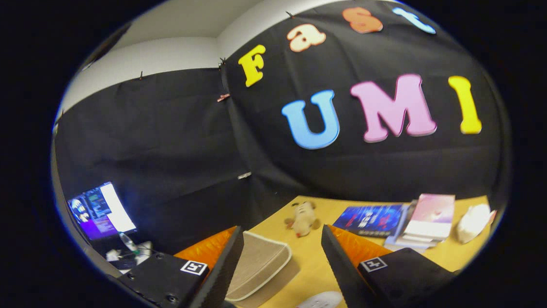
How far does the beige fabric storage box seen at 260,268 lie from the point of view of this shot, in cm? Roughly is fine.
about 29 cm

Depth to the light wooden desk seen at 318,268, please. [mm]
about 361 mm

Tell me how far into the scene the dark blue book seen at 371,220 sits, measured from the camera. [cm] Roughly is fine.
about 45 cm

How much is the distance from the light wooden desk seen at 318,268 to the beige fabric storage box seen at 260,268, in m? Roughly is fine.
about 0.21 m

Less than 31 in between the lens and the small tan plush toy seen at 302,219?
yes

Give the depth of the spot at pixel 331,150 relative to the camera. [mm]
about 799 mm

